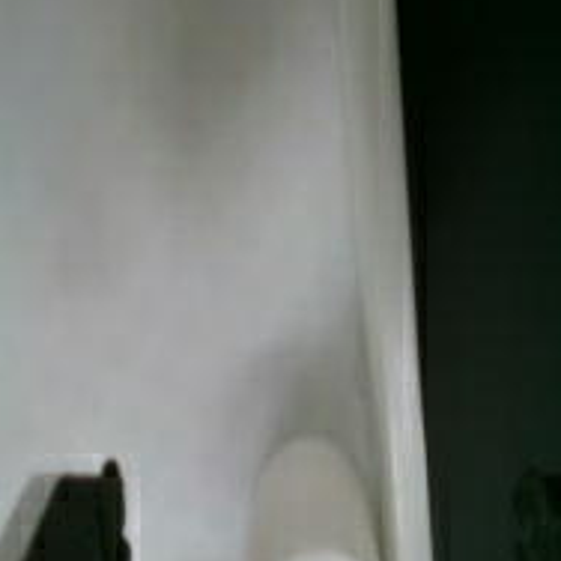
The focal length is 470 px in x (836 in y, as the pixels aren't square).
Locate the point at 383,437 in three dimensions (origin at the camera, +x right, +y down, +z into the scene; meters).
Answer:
(0.027, 0.023, 0.126)

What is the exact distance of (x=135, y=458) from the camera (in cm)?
12.4

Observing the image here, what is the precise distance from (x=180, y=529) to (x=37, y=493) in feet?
0.19

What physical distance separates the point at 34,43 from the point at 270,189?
55mm

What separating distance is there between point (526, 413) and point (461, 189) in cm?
4.1

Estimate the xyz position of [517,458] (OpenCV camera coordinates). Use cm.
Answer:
(6.5, 2.7, 12.8)

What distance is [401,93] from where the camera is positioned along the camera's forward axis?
4.33 inches

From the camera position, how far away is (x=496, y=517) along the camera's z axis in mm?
132

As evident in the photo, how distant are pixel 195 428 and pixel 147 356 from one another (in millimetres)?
16

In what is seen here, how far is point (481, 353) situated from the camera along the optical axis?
0.402 ft

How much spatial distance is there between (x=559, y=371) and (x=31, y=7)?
138 millimetres

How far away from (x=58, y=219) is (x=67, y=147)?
0.033 feet

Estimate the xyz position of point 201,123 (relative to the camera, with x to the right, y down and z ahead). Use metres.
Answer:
(-0.018, -0.020, 0.109)

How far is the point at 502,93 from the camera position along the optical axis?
0.11 m

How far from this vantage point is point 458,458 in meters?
0.13

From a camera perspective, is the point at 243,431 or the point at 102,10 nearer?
the point at 102,10

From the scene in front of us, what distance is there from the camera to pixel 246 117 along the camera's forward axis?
10.9 centimetres

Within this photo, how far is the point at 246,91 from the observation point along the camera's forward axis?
108 millimetres

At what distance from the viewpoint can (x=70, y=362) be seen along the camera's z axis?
0.390ft
